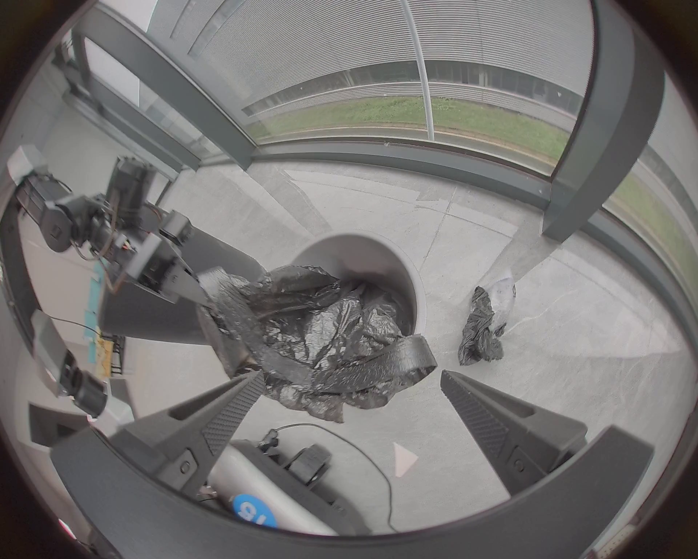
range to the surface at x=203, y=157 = 156 cm.
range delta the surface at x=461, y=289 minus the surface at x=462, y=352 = 10 cm.
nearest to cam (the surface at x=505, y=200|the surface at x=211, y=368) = The surface at x=505, y=200.
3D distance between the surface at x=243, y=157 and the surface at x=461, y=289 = 129 cm.
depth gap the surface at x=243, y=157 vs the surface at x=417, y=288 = 72 cm.
